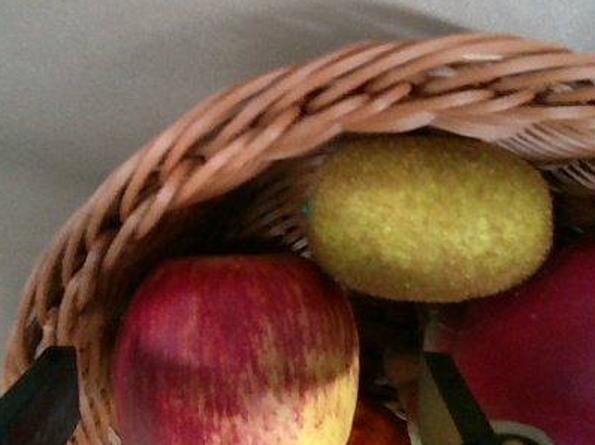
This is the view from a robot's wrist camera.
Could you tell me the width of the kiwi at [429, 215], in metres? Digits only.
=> 0.044
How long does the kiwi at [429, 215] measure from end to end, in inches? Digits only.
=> 2.5
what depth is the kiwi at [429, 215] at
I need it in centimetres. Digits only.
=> 14.0
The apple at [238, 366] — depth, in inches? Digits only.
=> 5.5
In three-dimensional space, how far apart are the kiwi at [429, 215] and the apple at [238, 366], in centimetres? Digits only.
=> 5.9
